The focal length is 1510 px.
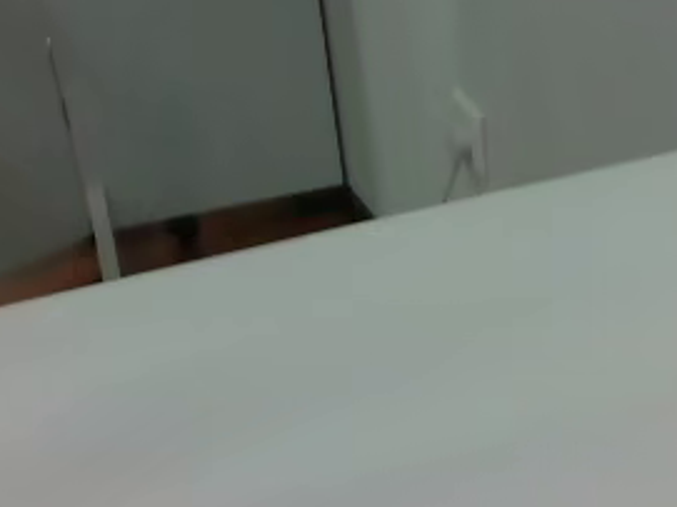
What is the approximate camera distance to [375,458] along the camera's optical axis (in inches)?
21.68

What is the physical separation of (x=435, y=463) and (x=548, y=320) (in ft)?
0.34

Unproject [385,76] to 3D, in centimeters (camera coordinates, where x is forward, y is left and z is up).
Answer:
(159.1, -5.0, 18.8)

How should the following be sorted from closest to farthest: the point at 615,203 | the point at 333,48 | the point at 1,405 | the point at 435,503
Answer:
the point at 435,503, the point at 1,405, the point at 615,203, the point at 333,48

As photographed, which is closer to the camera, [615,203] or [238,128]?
[615,203]

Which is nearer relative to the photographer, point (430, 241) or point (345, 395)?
point (345, 395)

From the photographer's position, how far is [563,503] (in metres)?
0.52

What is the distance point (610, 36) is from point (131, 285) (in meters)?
0.46

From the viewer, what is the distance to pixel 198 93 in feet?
6.08

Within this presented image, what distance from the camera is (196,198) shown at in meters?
1.92

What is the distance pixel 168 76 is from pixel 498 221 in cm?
117.9

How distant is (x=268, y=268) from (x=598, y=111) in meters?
0.45

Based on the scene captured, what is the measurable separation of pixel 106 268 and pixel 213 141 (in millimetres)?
216

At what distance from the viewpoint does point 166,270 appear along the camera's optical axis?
69.8cm

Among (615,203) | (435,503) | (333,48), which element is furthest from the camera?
(333,48)

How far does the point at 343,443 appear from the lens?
1.840 feet

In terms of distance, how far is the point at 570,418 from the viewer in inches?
21.97

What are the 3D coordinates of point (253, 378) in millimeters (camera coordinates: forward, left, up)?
(608, 34, -50)

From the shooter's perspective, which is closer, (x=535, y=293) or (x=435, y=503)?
(x=435, y=503)

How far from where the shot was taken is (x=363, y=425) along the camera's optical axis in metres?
0.57

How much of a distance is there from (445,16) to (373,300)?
2.402 ft

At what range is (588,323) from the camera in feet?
2.02

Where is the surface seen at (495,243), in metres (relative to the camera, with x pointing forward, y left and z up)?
(0.687, -0.072, 0.005)
